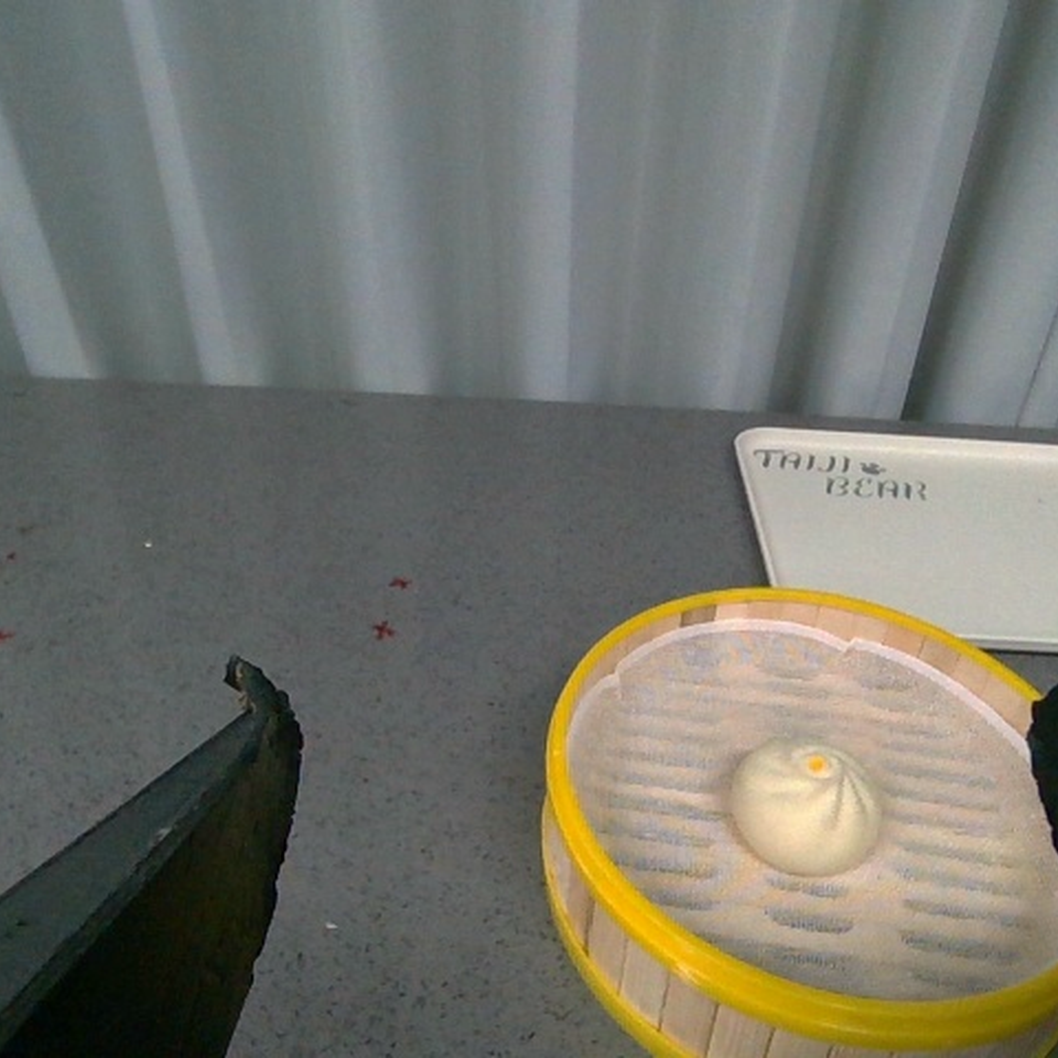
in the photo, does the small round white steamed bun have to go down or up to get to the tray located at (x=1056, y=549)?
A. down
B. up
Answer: B
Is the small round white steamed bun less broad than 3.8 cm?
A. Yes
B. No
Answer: B
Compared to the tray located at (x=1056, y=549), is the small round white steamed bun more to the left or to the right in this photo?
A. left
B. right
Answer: A
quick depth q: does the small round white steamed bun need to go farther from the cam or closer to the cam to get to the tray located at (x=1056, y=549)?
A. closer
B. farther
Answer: B
